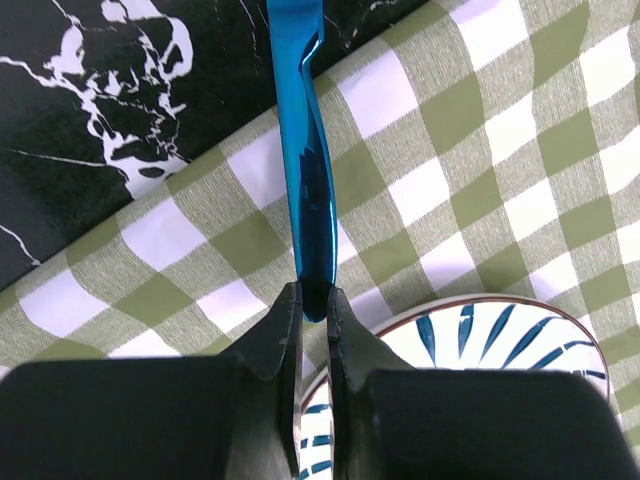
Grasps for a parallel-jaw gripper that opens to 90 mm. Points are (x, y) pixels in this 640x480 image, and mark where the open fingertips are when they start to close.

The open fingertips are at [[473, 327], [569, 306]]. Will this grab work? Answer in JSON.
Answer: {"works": false, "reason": "finger_hits_object"}

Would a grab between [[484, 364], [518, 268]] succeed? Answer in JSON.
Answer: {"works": true}

